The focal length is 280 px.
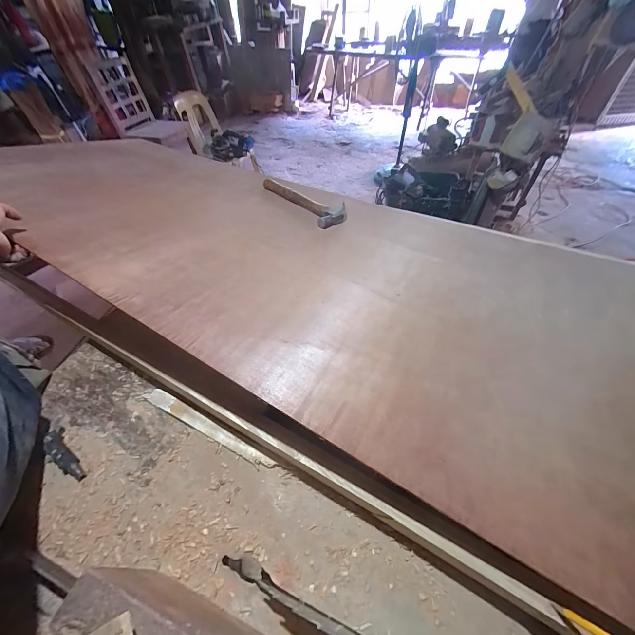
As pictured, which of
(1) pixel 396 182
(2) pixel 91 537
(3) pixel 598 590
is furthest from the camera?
(1) pixel 396 182

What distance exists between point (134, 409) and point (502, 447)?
0.600m

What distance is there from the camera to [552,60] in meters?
1.220

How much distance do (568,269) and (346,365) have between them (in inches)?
23.59

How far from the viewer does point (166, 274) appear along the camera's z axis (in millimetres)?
552

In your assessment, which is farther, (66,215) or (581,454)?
(66,215)

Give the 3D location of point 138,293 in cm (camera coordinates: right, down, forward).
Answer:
(-31.6, -4.2, 49.9)

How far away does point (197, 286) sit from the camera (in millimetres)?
539

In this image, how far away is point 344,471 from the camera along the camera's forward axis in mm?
402

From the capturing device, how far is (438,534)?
1.159 ft

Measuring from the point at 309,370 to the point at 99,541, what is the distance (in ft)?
1.228

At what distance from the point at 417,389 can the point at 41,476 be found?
1.994 ft

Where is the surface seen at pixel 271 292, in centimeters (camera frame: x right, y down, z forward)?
(-9.0, -4.8, 55.8)

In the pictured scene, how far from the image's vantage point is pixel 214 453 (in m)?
0.466

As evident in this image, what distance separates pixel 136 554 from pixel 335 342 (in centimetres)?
40.4

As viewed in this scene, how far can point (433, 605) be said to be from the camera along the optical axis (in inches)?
13.63

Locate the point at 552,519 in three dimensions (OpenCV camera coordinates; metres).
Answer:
(0.269, 0.232, 0.325)

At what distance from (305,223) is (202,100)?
2246 millimetres

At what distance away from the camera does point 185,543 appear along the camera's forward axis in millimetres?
392

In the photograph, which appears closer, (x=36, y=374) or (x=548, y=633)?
(x=548, y=633)

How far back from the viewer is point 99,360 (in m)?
0.595

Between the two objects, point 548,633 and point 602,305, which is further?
point 602,305

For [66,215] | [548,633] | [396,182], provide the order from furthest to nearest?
[396,182] → [66,215] → [548,633]
